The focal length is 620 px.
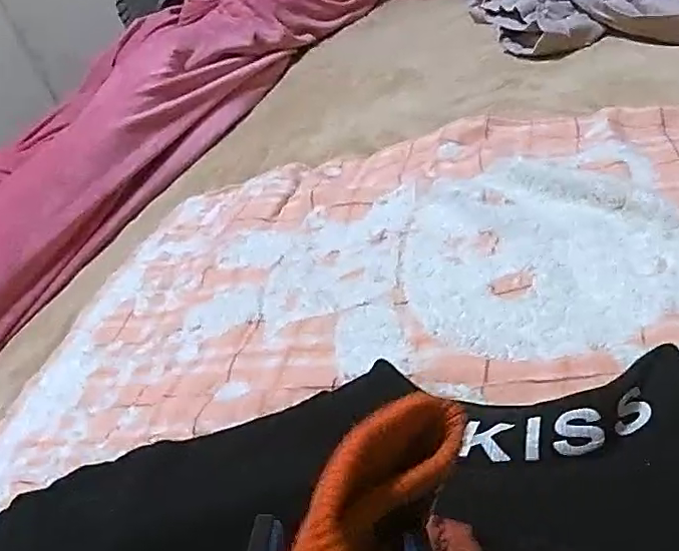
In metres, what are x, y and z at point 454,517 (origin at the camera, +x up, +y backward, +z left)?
(-0.089, -0.213, -0.044)

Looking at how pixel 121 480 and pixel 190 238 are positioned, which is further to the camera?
pixel 190 238

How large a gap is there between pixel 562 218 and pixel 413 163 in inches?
6.94

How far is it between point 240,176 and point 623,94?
0.428 meters

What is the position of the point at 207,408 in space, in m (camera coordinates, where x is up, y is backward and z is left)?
(-0.076, -0.347, 0.077)

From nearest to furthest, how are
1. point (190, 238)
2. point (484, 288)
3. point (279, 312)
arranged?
point (484, 288) < point (279, 312) < point (190, 238)

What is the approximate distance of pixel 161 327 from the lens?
0.462 m

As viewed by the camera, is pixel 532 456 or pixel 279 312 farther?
pixel 279 312

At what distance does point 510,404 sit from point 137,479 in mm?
190

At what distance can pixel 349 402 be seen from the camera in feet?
0.902

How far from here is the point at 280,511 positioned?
24.1cm

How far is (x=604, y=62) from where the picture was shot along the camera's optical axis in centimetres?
61.5

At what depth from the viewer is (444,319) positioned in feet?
1.107

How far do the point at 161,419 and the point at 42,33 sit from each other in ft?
8.950

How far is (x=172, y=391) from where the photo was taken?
37.8cm

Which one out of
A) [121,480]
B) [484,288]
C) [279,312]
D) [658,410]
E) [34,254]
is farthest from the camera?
[34,254]

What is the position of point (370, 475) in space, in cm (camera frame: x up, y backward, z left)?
(-3.5, -10.5, -0.6)

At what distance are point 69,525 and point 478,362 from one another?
0.230 meters

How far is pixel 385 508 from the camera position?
10.3 centimetres

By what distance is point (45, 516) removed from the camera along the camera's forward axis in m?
0.293

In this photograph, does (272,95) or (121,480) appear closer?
(121,480)

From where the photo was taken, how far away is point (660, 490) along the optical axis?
0.187 meters

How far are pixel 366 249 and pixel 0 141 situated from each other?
8.333 ft
